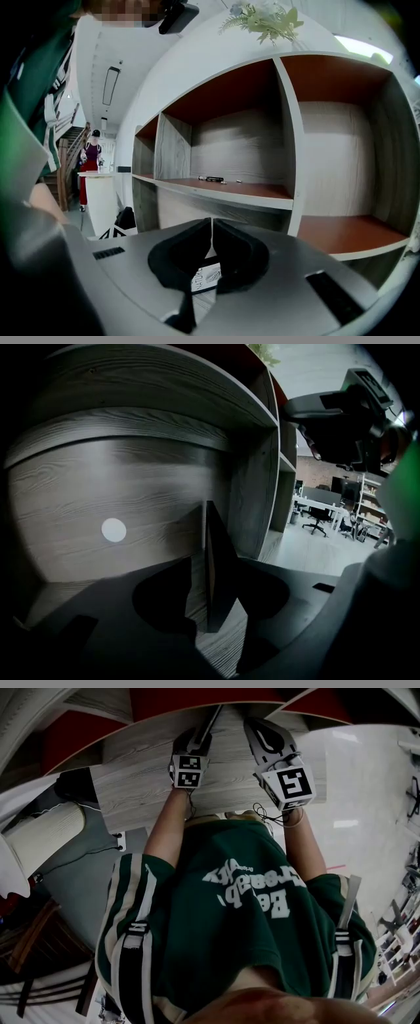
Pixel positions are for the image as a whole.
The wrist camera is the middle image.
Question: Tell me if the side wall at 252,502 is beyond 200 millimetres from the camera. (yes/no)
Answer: yes

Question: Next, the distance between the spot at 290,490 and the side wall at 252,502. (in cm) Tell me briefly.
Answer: The distance of the spot at 290,490 from the side wall at 252,502 is about 29.9 centimetres.

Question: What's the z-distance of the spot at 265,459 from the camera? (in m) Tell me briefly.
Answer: The estimated depth of the spot at 265,459 from the camera is 0.215 metres.

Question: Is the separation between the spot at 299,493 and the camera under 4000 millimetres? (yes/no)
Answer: yes

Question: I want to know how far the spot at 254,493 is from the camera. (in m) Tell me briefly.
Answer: The estimated depth of the spot at 254,493 from the camera is 0.258 metres.

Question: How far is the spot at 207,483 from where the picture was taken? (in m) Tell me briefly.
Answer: Measured from the camera, the spot at 207,483 is 0.249 metres away.

